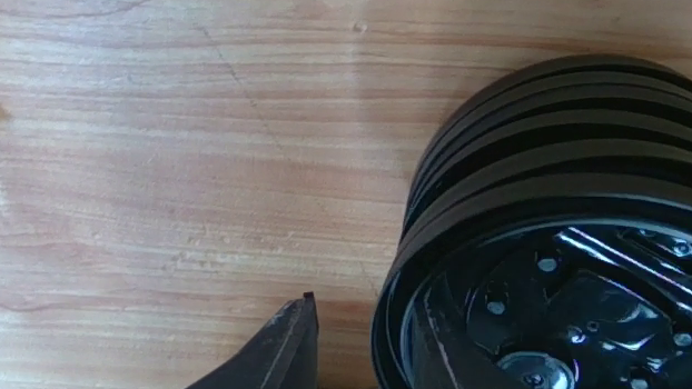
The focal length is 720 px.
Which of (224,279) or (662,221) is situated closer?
(662,221)

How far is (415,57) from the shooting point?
186mm

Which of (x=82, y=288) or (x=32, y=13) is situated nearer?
(x=32, y=13)

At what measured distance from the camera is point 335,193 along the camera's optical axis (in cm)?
21.3

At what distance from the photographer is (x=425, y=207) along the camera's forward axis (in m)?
0.16

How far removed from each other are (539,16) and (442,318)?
89 millimetres

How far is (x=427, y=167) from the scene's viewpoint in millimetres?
176

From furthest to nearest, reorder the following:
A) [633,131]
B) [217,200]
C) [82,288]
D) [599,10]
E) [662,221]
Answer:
1. [82,288]
2. [217,200]
3. [599,10]
4. [633,131]
5. [662,221]

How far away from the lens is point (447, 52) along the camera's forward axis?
0.609 ft

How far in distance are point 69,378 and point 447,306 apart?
18.0 centimetres

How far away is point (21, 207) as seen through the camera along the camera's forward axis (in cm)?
22.0

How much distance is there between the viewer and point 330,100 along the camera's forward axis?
195 mm

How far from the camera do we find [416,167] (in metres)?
0.19

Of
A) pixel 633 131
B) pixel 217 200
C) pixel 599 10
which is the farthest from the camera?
pixel 217 200

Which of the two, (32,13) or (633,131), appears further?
(32,13)

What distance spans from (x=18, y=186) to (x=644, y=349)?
177 millimetres

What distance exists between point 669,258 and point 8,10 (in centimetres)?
16.5

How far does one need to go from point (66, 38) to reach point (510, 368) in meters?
0.14

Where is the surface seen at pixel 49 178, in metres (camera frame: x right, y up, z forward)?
(-0.087, 0.005, 0.214)

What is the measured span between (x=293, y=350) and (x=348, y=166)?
10.1 centimetres

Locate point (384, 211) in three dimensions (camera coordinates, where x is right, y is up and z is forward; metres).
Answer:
(0.012, -0.005, 0.216)

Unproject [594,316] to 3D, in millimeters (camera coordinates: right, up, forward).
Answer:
(52, -25, 146)

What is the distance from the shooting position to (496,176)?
0.14 meters
